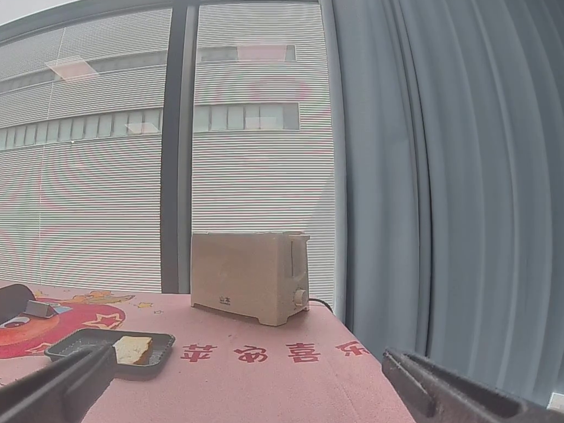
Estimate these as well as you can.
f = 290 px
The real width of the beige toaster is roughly 5.8 inches.
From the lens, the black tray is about 12.4 inches away.
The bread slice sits 12.9 inches from the camera.
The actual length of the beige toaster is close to 9.4 inches.
